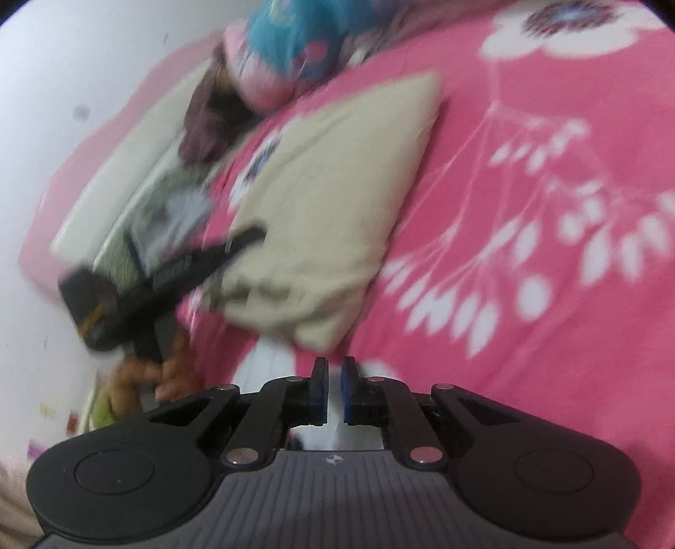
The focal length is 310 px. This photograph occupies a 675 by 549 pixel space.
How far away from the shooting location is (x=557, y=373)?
87mm

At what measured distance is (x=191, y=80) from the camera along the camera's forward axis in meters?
1.085

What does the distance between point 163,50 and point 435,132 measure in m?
1.612

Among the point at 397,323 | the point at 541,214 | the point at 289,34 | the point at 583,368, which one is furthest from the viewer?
the point at 289,34

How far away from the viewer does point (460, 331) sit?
0.127 meters

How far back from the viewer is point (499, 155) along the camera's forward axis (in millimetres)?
156

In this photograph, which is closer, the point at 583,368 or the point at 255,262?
the point at 583,368

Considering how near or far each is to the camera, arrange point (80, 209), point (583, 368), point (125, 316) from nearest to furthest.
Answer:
point (583, 368) → point (125, 316) → point (80, 209)

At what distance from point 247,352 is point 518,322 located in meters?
0.213

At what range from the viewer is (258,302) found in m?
0.217

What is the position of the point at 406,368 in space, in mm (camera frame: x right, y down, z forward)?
(34, 36, 139)

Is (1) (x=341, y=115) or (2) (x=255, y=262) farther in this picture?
(1) (x=341, y=115)

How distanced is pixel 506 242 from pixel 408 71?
1.103 feet

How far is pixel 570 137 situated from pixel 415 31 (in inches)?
18.26

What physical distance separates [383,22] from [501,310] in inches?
24.17

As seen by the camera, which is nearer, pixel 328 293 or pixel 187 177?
pixel 328 293

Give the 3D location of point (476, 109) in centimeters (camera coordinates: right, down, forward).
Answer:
(11.1, -14.0, 19.7)

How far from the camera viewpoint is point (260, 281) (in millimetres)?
212

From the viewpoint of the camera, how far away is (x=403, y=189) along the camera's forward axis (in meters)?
0.191

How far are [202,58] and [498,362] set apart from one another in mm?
1673

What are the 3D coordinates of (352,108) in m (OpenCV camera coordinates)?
(0.018, -0.169, 0.261)

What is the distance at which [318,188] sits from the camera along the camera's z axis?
0.225m

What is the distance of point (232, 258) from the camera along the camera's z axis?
9.85 inches
